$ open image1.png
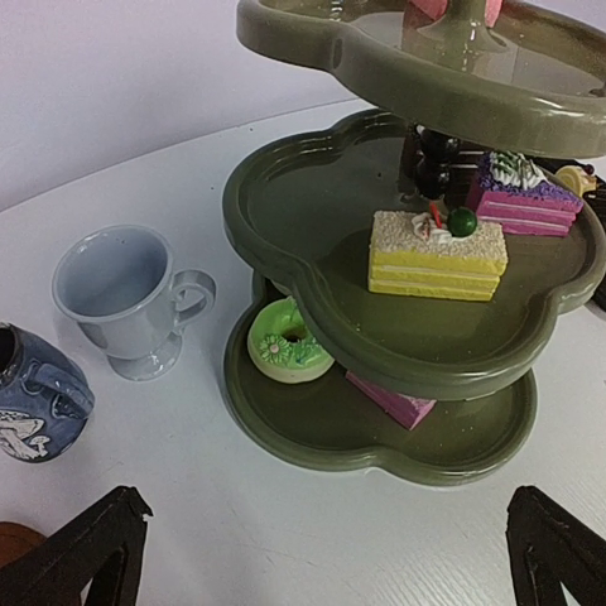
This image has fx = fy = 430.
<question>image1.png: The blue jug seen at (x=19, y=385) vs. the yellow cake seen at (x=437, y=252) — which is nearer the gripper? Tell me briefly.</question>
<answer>Nearer: the yellow cake</answer>
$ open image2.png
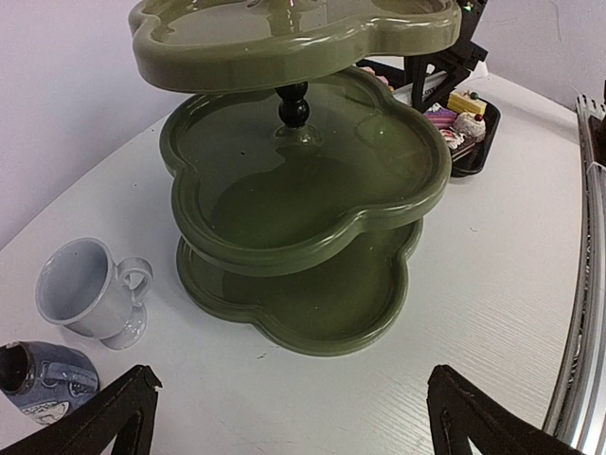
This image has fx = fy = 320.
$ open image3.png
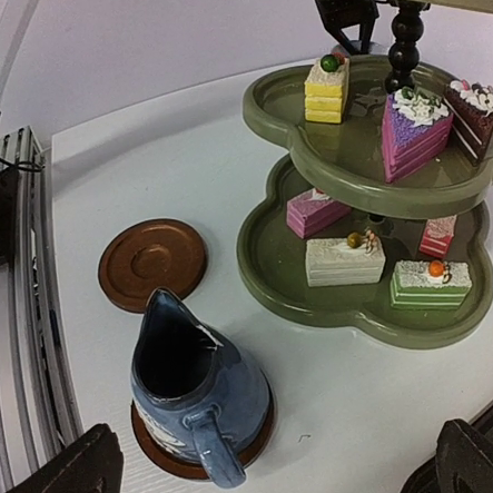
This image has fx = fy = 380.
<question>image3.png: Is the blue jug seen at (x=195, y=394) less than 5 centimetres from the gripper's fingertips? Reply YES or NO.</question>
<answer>NO.</answer>
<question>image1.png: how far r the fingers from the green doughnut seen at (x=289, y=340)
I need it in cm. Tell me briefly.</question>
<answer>Around 23.1 centimetres, I'd say.</answer>
